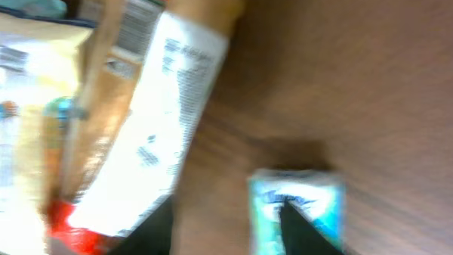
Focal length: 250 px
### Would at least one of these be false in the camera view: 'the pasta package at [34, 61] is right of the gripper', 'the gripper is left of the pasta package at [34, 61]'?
yes

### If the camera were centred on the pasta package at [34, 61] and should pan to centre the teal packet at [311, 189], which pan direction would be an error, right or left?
left

